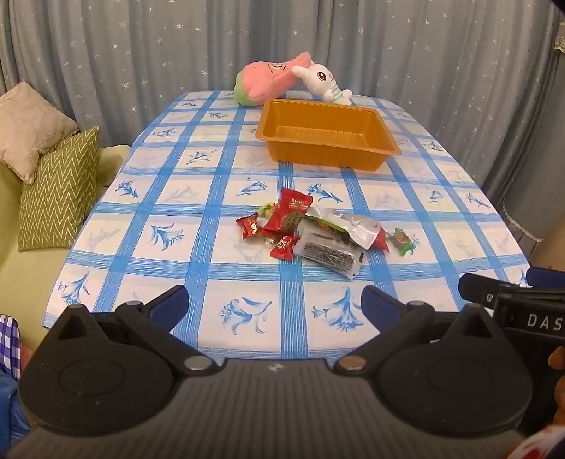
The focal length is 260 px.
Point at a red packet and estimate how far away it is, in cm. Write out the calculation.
Position in the image: (295, 203)
Edge pixels: (279, 233), (298, 191)
Apparent size = √((298 − 279)² + (233 − 191)²) = 46 px
Actual size ≈ 5.8 cm
Distance from the camera = focal length × actual size / apparent size = 260 × 5.8 / 46 = 32.8 cm
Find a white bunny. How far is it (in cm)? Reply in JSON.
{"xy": [316, 77], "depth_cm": 62.5}
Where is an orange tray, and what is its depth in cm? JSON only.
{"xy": [299, 131], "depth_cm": 59.4}
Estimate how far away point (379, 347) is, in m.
0.07
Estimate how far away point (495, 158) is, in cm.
96.1
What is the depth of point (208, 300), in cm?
28.7
